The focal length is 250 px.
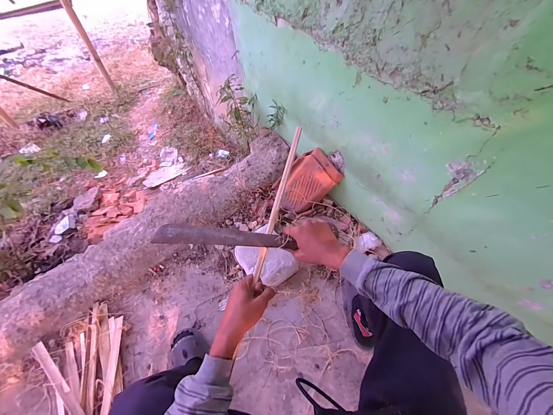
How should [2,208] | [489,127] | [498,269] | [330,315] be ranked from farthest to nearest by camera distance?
[2,208]
[330,315]
[498,269]
[489,127]

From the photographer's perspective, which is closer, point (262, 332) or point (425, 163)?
point (425, 163)

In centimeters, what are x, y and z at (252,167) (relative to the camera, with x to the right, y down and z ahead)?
(-12.9, -21.5, 133.3)

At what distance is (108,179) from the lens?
2.038 m

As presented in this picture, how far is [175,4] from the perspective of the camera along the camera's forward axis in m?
1.690

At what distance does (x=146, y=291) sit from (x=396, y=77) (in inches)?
46.82

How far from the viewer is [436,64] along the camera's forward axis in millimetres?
592

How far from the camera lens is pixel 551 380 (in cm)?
27.4

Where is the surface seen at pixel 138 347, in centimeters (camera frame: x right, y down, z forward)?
(-51.8, 52.6, 93.9)

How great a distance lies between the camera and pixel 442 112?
62.6 centimetres

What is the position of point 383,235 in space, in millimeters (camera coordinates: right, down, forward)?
(455, 118, 1066)

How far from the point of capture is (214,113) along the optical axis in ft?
7.396

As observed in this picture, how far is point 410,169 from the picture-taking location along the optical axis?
795 mm

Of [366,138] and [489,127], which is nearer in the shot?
[489,127]

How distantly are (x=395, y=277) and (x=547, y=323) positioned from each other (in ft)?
1.928

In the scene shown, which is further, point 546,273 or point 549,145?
point 546,273

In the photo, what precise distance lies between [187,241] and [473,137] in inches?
27.48

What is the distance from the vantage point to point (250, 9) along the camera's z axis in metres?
1.064

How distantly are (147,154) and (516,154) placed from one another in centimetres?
244.1

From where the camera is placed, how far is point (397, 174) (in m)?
0.847

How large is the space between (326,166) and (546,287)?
0.759m

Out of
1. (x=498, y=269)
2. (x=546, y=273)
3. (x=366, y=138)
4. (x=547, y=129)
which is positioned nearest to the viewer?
(x=547, y=129)

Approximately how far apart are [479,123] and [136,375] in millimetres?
1273
